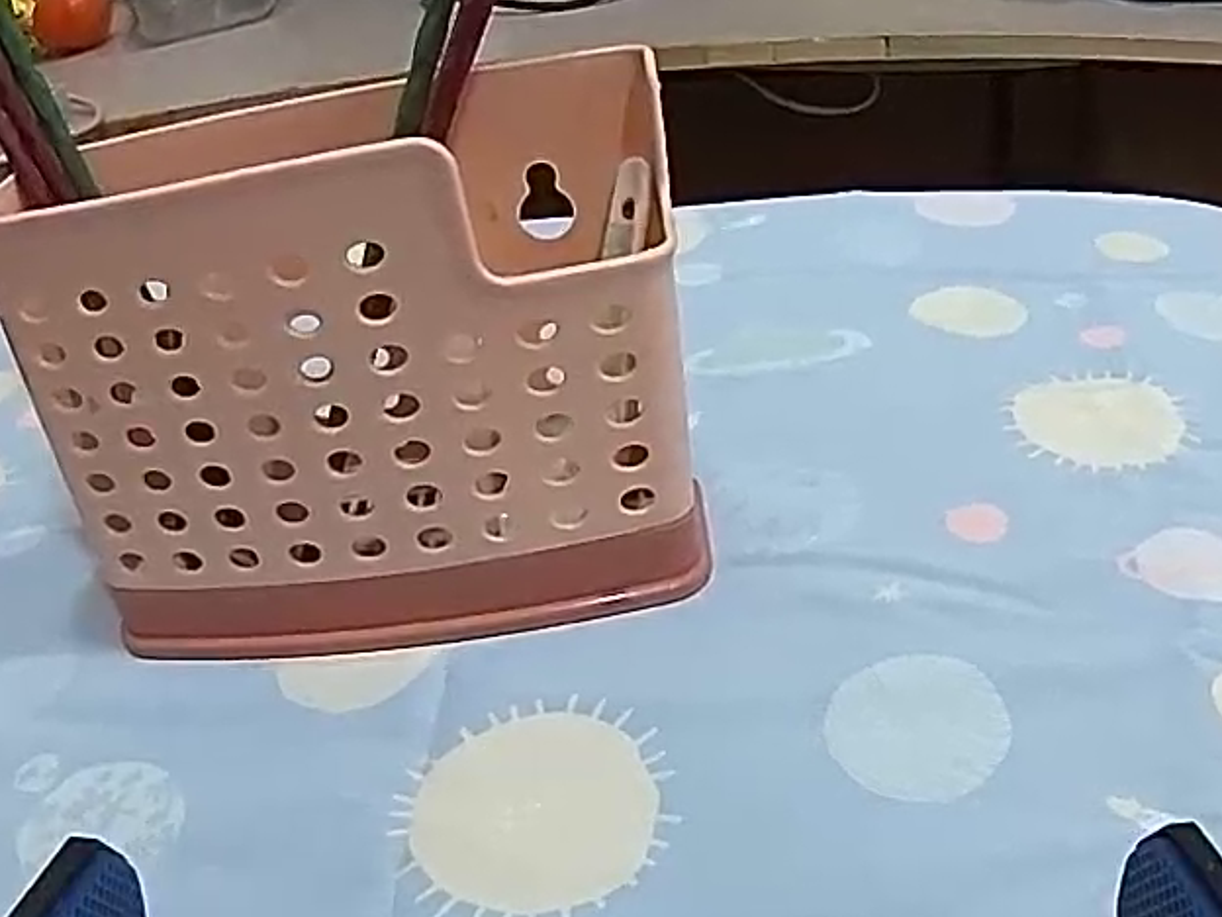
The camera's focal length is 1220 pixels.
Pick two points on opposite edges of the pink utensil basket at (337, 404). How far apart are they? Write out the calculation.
True span ≈ 16.0 cm
Edge pixels: (301, 99), (393, 646)
Span in the image = √((393 − 301)² + (646 − 99)²) = 555 px
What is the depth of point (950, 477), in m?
0.38
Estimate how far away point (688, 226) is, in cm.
56.8
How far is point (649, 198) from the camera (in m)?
0.33
